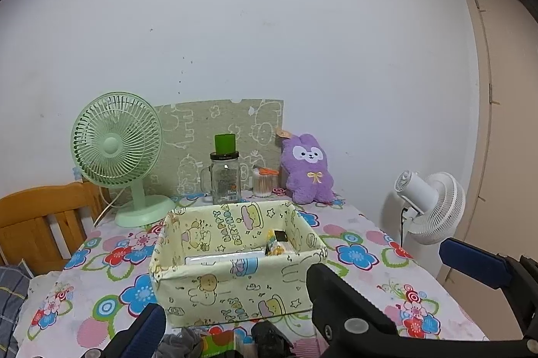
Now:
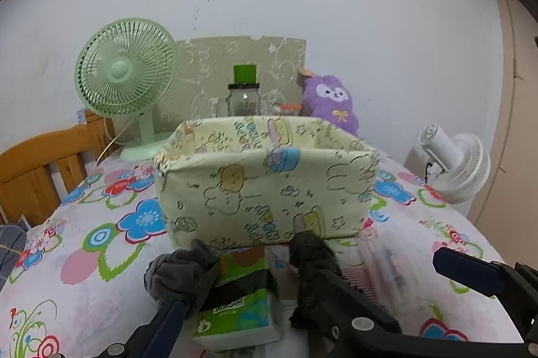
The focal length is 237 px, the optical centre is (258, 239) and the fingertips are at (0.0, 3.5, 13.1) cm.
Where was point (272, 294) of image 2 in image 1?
out of view
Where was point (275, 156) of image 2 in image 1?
[239, 266]
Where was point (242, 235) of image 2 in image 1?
[219, 317]
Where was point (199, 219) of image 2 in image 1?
[186, 308]
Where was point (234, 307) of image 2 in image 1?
out of view
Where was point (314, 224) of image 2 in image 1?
[275, 306]
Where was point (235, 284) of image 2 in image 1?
out of view
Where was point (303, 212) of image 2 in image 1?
[265, 299]
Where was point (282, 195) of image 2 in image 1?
[247, 290]
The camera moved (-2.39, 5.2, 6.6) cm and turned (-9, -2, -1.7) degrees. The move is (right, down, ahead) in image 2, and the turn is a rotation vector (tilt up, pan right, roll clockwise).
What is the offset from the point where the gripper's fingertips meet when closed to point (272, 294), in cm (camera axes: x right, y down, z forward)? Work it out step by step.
In image 1: out of view, so can't triangulate
Depth ≈ 15.1 cm
Right of the camera = (x - centre x) · depth / focal length = (272 - 258) · 15.1 / 237 = 0.9 cm
Down from the camera = (y - centre y) · depth / focal length = (294 - 239) · 15.1 / 237 = 3.5 cm
From the fingertips = (right, down, depth) - fingertips = (0.9, 3.5, 15.1) - (0.0, 3.5, 13.1) = (0.9, 0.0, 2.0) cm
Between the fingers? no
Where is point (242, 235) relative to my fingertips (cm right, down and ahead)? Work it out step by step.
In image 1: (219, 317)
Lens distortion: too large to triangulate
Depth ≈ 21.5 cm
Right of the camera = (x - centre x) · depth / focal length = (242 - 258) · 21.5 / 237 = -1.5 cm
Down from the camera = (y - centre y) · depth / focal length = (235 - 239) · 21.5 / 237 = -0.4 cm
From the fingertips = (right, down, depth) - fingertips = (-1.5, -0.4, 21.5) - (0.0, 3.5, 13.1) = (-1.5, -3.9, 8.4) cm
Between the fingers? no
